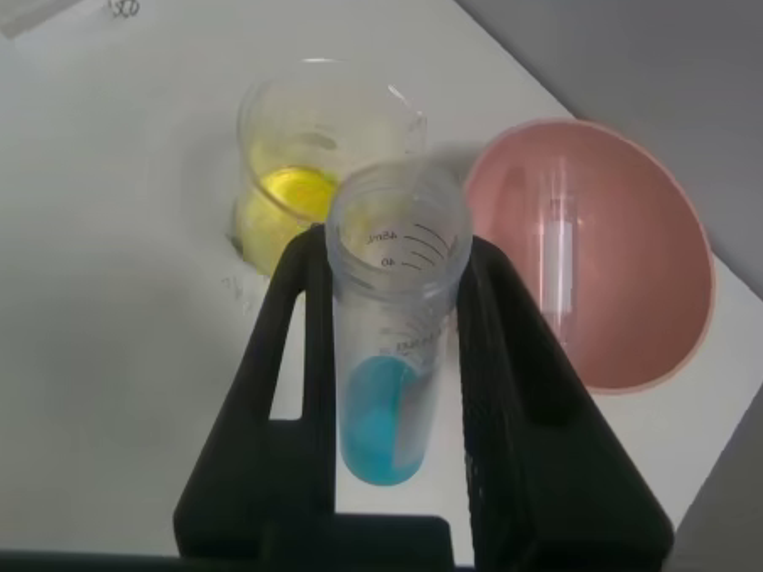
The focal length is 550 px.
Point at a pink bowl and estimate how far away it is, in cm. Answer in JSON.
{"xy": [642, 253], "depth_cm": 32.4}
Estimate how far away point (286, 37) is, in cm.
36.6
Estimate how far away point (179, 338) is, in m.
0.297
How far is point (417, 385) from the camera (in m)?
0.133
